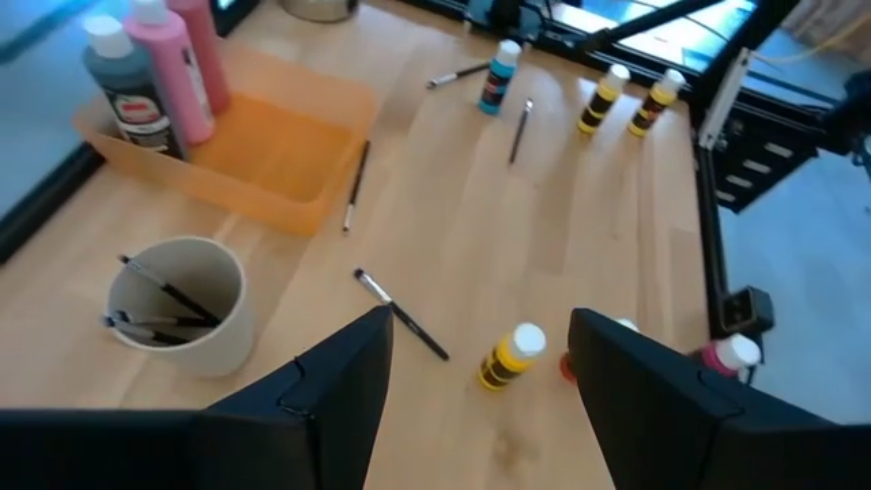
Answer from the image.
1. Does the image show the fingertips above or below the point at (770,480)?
In the image, the fingertips are above the point at (770,480).
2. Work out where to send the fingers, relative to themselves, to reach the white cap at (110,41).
That's 27.8 centimetres to the left, 9.3 centimetres up and 29.2 centimetres forward.
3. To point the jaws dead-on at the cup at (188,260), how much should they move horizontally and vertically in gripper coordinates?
In gripper coordinates, pointing the fingers straight at the cup at (188,260) calls for a shift of 20.0 centimetres to the left and 6.5 centimetres down.
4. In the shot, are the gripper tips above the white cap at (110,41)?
No.
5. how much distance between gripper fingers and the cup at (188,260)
Approximately 29.7 centimetres.
